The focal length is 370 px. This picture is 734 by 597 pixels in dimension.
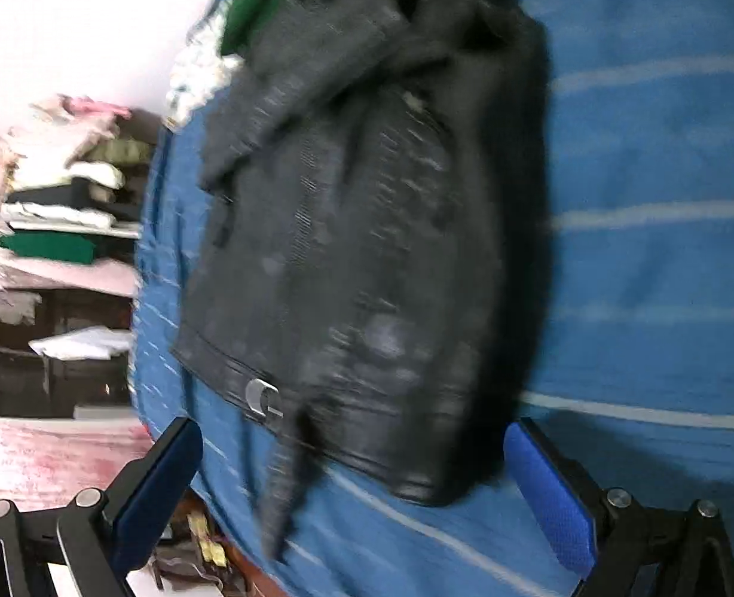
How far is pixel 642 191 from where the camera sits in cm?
10.6

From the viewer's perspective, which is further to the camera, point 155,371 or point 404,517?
point 155,371

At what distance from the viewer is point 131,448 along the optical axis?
5.593 ft

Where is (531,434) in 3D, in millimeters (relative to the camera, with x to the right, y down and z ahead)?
(48, 39, 93)

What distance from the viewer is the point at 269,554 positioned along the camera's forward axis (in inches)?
8.16

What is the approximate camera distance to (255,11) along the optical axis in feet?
1.293

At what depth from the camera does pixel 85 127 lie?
128.0cm

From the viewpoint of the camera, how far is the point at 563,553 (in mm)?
61

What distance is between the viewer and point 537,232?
0.447 ft

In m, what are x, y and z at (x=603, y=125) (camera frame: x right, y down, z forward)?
(0.100, -0.073, 0.118)

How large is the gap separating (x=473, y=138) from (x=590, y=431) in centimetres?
11.7

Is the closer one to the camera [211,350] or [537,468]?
[537,468]

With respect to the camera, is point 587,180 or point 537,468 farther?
point 587,180

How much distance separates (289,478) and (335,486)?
0.031 m

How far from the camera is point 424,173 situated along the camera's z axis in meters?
0.146

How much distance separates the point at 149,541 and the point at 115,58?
188.8 centimetres

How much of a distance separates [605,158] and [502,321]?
0.082m

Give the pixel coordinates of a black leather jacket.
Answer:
(367, 241)
